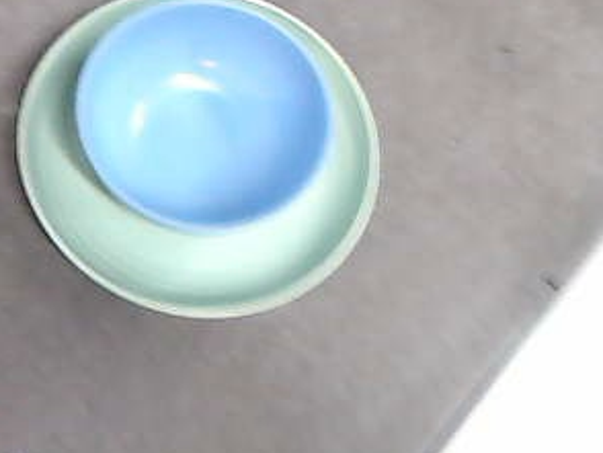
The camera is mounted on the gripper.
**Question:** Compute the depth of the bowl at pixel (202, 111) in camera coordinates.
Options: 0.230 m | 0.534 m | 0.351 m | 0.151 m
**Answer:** 0.534 m

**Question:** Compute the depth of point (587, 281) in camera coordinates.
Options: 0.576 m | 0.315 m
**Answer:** 0.576 m

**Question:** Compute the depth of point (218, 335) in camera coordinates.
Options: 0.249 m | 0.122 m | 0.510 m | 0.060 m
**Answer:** 0.510 m

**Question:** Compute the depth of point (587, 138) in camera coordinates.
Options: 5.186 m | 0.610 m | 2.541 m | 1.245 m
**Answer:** 0.610 m

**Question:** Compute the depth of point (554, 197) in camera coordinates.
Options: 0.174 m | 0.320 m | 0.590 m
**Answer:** 0.590 m

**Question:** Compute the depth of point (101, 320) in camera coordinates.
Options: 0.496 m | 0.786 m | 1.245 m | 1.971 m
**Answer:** 0.496 m

